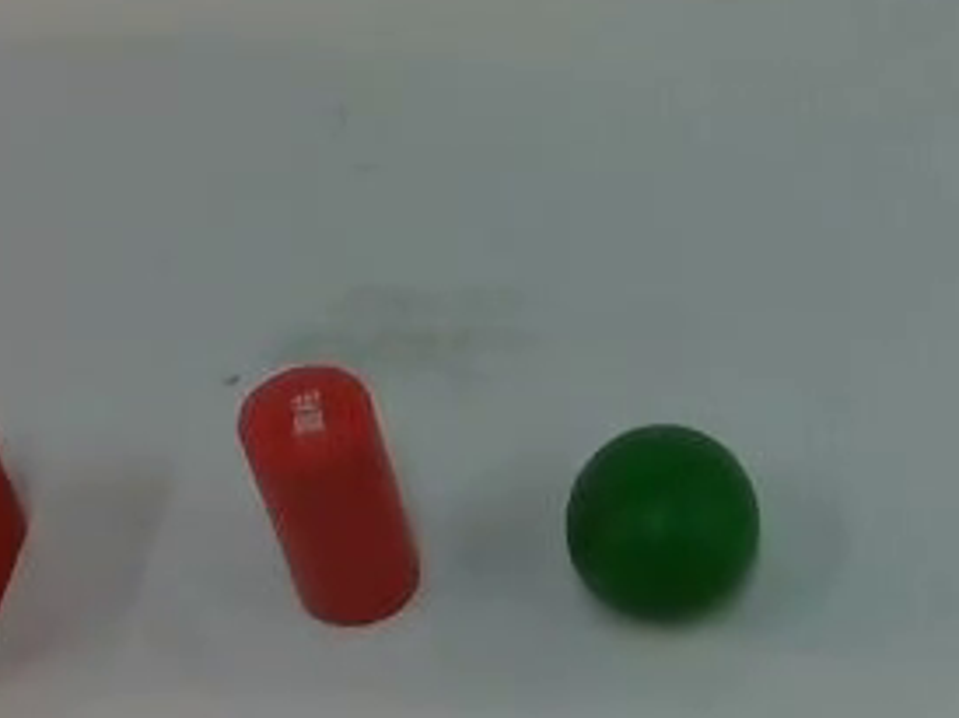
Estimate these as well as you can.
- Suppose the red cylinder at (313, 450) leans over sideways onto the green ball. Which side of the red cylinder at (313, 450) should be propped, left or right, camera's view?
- Right
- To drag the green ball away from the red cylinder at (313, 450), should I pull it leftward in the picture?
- No
